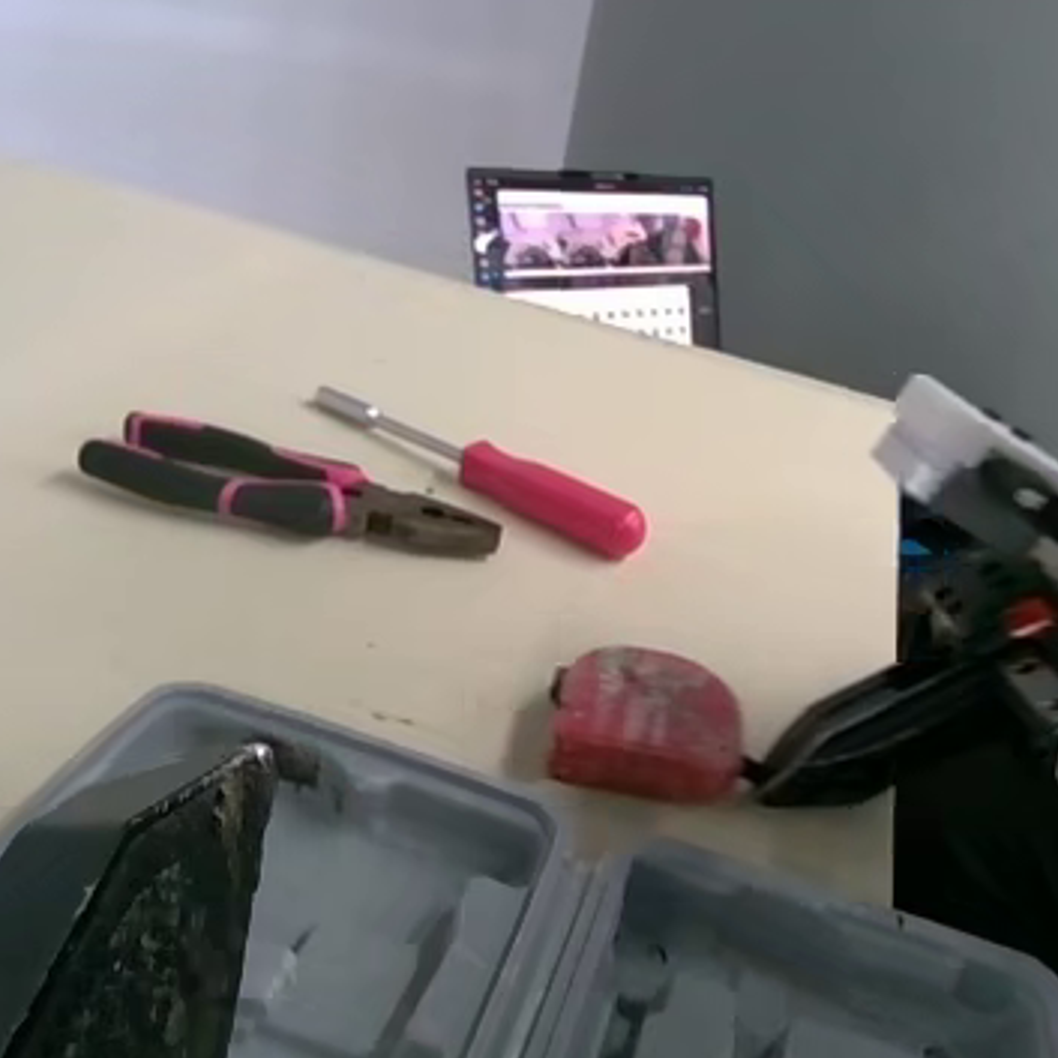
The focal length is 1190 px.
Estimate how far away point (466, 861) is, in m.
0.284
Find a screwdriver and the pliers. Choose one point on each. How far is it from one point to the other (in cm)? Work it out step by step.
Screwdriver: pixel (537, 490), depth ≈ 45.3 cm
Pliers: pixel (190, 466), depth ≈ 43.3 cm
Offset in the image plane ≈ 12.8 cm
Depth offset = 45.3 − 43.3 = 2.0 cm
Straight-line distance = √(offset in the image plane² + depth offset²) = √(12.8² + 2.0²) = 13.0 cm
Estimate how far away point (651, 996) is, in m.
0.261
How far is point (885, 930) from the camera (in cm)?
28.0
